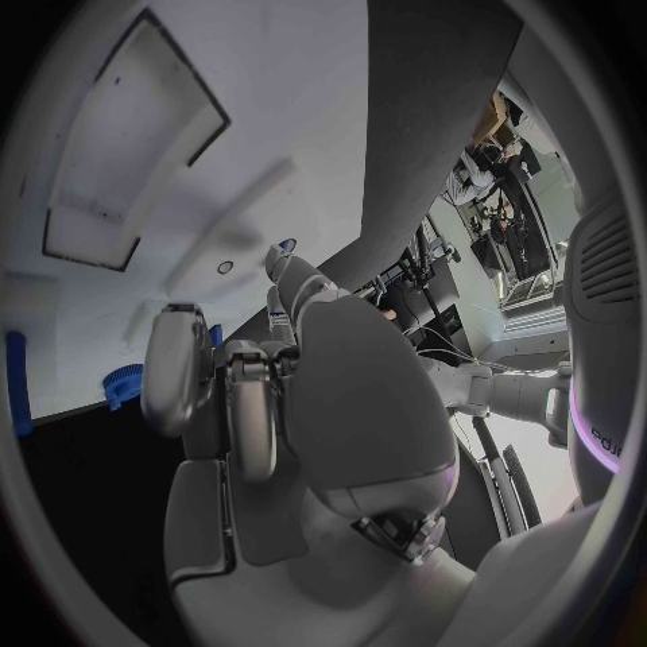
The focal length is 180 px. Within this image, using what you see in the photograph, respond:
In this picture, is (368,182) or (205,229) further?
(368,182)

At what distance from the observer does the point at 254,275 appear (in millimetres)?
155

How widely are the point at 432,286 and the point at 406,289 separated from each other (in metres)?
0.23

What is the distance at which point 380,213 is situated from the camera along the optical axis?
21.5 centimetres

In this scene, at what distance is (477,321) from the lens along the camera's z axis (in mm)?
2384

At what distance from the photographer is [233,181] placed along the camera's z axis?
0.07m

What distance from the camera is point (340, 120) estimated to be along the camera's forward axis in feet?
0.24

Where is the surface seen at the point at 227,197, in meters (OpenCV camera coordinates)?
(-0.049, -0.054, 0.080)

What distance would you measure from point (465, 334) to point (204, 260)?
353.3 centimetres

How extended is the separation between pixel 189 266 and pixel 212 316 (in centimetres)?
8.1

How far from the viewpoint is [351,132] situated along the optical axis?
8.4 cm

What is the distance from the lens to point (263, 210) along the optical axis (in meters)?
0.10

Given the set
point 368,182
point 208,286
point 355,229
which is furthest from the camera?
point 355,229

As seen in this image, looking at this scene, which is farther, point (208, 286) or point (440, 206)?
point (440, 206)

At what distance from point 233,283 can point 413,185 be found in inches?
8.91

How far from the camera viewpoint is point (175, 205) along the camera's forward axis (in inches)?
2.48

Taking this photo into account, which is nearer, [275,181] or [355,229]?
[275,181]

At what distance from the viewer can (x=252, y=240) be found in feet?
0.37

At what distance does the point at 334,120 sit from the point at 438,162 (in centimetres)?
17.6

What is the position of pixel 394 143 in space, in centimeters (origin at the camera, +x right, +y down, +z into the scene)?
(5.9, -11.6, 11.0)

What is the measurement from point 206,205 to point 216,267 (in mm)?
42

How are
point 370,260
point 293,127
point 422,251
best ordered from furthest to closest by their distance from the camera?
point 422,251
point 370,260
point 293,127

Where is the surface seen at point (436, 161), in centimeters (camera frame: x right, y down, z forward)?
(13.6, -15.3, 15.4)
